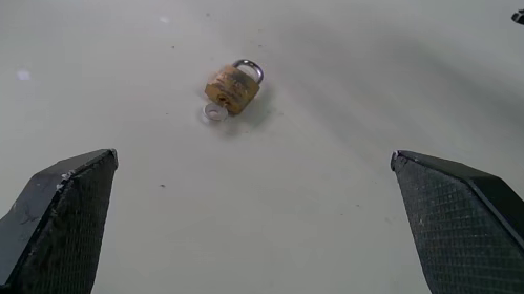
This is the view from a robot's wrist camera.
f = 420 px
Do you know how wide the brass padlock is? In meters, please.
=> 0.023m
